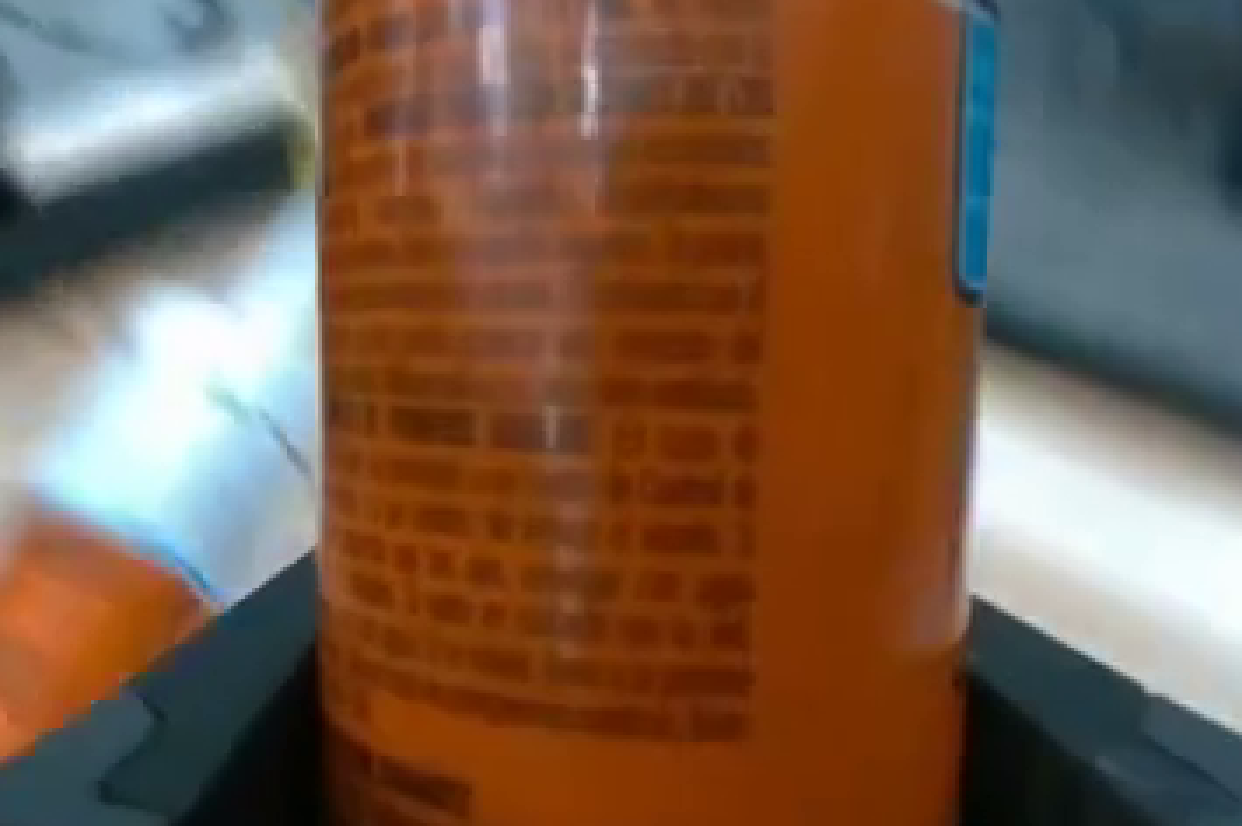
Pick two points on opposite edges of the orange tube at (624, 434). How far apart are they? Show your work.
True size ≈ 4.1 cm
Endpoints: (327, 434), (967, 434)
Size in the image = 967 - 327 = 640 px
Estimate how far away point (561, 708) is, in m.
0.066
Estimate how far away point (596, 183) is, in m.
0.064
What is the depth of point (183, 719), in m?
0.071
